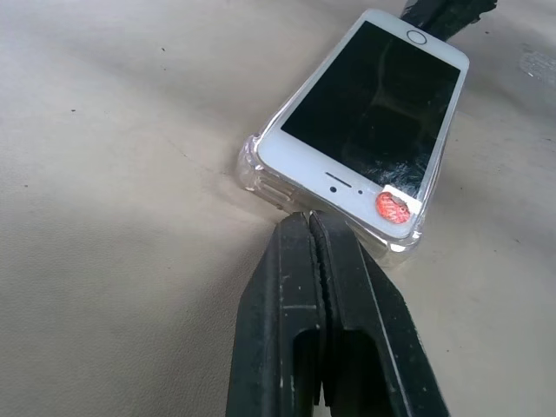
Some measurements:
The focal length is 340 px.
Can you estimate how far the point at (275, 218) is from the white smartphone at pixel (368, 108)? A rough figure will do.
6 cm.

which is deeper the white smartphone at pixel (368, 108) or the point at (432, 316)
The white smartphone at pixel (368, 108).

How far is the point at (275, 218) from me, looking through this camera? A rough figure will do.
10 cm.

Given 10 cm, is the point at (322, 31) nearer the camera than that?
Nope.

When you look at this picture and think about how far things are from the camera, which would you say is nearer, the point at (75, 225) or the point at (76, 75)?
The point at (75, 225).

